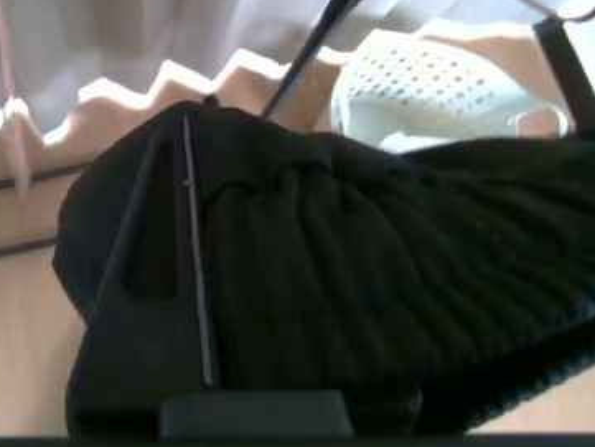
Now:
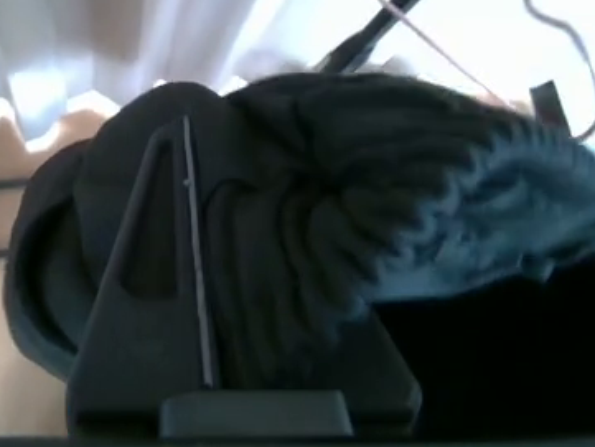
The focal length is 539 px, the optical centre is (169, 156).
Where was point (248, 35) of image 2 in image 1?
[246, 8]
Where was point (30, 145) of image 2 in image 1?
[47, 138]
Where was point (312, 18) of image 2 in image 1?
out of view
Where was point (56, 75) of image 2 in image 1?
[66, 69]
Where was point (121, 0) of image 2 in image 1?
out of view
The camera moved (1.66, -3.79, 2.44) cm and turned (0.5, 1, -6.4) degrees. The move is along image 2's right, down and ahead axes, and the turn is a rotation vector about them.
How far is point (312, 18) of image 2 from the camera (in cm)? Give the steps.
In image 1: out of view, so can't triangulate
Depth by eye ~ 107.6 cm
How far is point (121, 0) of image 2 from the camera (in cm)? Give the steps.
In image 1: out of view, so can't triangulate
Depth by eye ~ 91.5 cm
